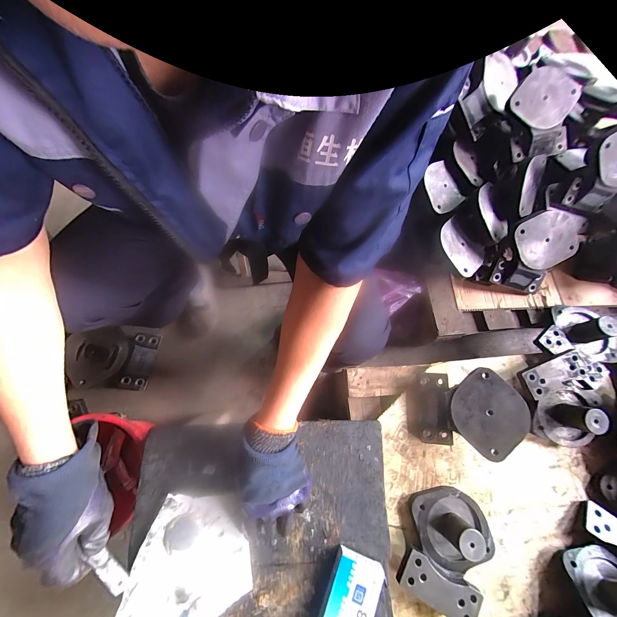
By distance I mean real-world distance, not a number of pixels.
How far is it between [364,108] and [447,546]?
0.69m

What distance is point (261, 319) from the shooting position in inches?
31.14

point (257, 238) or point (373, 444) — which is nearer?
point (257, 238)

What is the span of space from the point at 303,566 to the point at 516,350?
72.7 cm

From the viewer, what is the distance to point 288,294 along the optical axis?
31.73 inches

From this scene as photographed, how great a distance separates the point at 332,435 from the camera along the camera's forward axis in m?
0.42

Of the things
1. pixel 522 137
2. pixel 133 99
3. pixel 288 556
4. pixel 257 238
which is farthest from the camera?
pixel 522 137

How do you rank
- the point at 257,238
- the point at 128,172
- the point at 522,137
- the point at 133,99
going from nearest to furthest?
the point at 133,99, the point at 128,172, the point at 257,238, the point at 522,137

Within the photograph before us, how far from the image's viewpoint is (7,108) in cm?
15.8

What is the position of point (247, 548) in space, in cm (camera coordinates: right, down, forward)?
(-8.4, 32.9, 37.1)

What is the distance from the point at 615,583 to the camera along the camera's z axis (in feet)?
1.49

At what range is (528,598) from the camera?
0.49 meters

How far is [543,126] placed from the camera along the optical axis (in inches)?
24.77

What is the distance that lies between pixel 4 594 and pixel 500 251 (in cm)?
137.2

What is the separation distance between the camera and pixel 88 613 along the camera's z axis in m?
0.60

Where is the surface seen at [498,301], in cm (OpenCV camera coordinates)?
(46.6, -1.8, 66.2)

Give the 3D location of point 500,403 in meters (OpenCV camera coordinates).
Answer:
(0.353, 0.175, 0.497)

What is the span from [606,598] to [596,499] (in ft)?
0.48

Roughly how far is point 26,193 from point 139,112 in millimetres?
140

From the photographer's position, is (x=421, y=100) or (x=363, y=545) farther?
(x=363, y=545)

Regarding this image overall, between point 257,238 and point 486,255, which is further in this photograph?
point 486,255

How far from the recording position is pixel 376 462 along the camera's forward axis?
418 mm

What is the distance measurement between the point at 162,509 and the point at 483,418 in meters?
0.56
